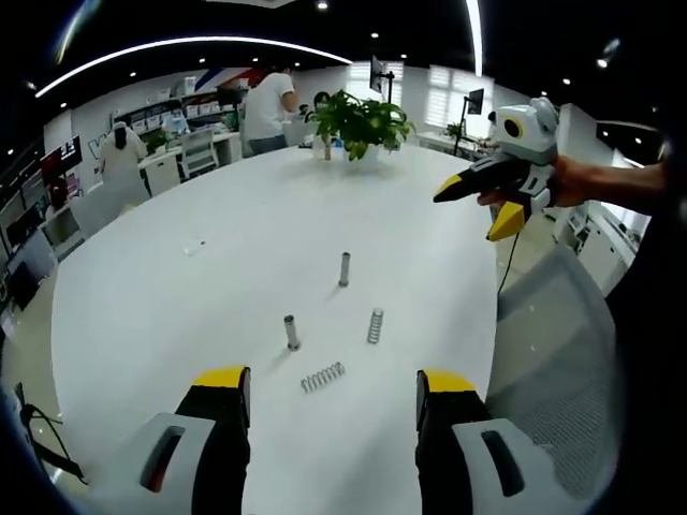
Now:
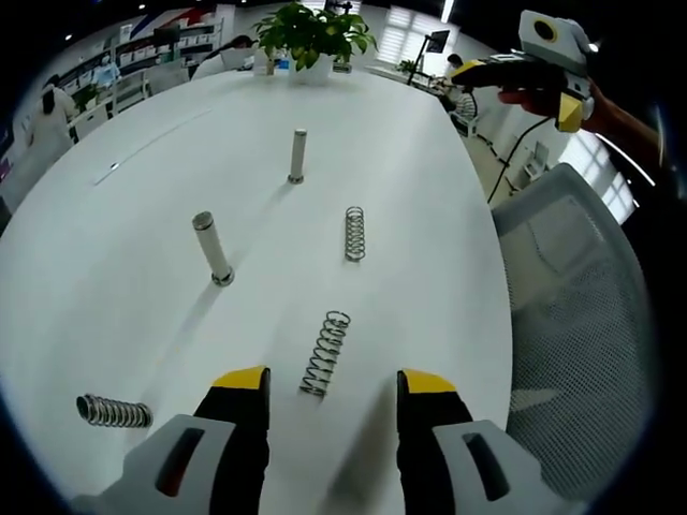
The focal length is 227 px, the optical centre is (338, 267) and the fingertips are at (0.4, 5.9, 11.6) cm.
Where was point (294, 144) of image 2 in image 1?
[342, 261]
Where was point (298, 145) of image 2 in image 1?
[345, 262]
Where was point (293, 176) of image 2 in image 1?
[342, 281]
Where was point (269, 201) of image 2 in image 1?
[325, 298]
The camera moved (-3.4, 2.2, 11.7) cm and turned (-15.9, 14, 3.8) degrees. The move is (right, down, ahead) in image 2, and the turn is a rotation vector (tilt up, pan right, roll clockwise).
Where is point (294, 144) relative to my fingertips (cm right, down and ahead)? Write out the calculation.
Match in image 1: (342, 261)
Lens distortion: too large to triangulate
Depth: about 18.9 cm
Right of the camera: about -4.1 cm
Down from the camera: about -11.7 cm
From the fingertips = (right, down, depth) - fingertips = (-4.1, -11.7, 18.9) - (0.4, 5.9, 11.6) = (-4.5, -17.6, 7.3) cm
Would closing now pinch that exact spot? no
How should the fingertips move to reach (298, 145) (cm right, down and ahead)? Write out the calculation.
Match in image 1: (345, 262)
Lens distortion: too large to triangulate
Depth: about 18.9 cm
Right of the camera: about -3.7 cm
Down from the camera: about -11.5 cm
From the fingertips = (right, down, depth) - fingertips = (-3.7, -11.5, 18.9) - (0.4, 5.9, 11.6) = (-4.1, -17.4, 7.3) cm
Would closing now pinch that exact spot? no
